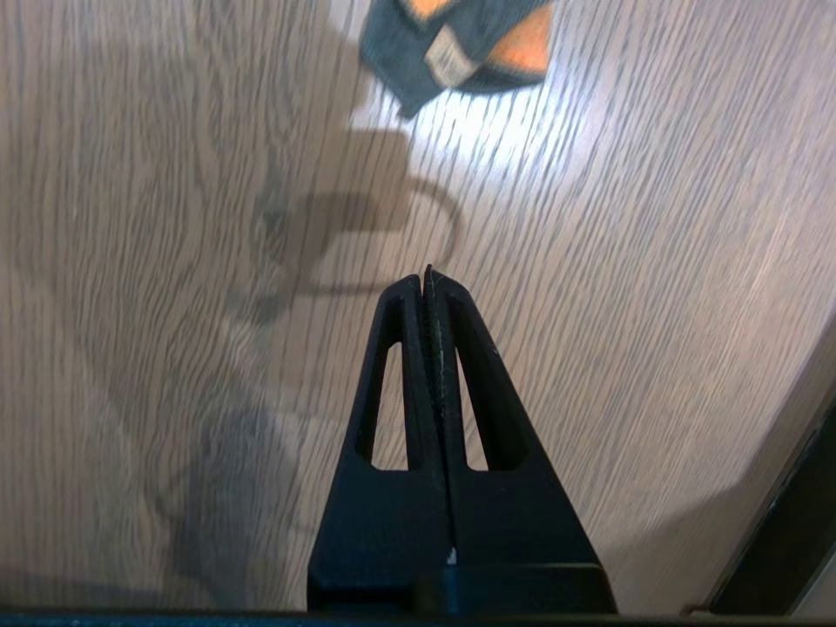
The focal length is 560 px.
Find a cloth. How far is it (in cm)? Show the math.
Position in the image: (440, 44)
Edges: (362, 58), (548, 58)
Size in pixels = 548 − 362 = 186 px
Real size ≈ 9.7 cm
Distance = focal length × real size ÷ size in pixels = 560 × 9.7 ÷ 186 = 29.2 cm
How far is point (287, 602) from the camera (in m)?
0.455
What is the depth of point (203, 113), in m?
0.314
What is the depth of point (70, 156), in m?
0.322
